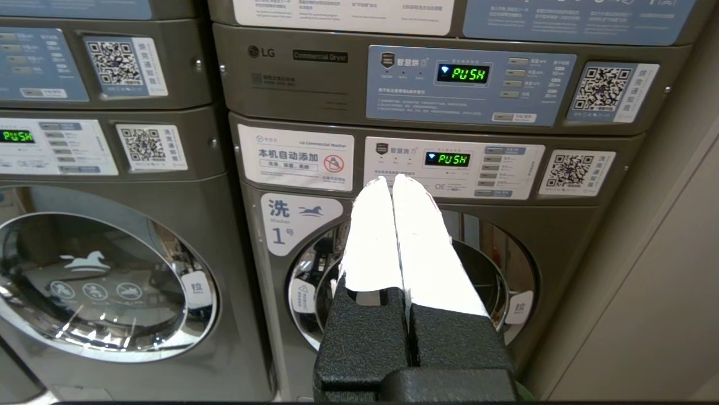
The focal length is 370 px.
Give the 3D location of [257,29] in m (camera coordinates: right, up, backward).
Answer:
(-0.137, 0.232, -0.503)

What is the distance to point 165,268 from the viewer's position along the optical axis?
0.808 metres

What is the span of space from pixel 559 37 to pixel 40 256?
1.031 metres

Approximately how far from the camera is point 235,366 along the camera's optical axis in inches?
40.22

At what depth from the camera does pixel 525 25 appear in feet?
1.566

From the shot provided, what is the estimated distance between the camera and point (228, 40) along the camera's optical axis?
523 millimetres

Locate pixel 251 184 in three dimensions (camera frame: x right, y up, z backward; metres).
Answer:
(-0.189, 0.032, -0.662)

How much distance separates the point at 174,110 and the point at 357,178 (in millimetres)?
313

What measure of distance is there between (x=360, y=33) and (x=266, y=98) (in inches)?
6.61

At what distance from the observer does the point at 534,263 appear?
74.7 centimetres

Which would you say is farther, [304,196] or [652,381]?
[652,381]

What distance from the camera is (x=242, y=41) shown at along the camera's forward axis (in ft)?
1.691

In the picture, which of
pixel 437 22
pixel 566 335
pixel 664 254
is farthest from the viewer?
pixel 566 335

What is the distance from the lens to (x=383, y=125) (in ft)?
1.858

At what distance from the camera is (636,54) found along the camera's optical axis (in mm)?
504

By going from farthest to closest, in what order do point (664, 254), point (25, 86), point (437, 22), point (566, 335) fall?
point (566, 335), point (664, 254), point (25, 86), point (437, 22)

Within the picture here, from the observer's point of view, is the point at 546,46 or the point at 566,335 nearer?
the point at 546,46

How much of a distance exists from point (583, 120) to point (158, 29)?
0.630 meters

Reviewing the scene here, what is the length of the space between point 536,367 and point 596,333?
0.670ft

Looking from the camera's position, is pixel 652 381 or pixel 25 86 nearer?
pixel 25 86

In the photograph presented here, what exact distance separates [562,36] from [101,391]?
138.6 cm

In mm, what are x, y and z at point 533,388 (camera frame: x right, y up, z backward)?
(471, -502, -1008)

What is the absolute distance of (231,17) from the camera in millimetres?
502
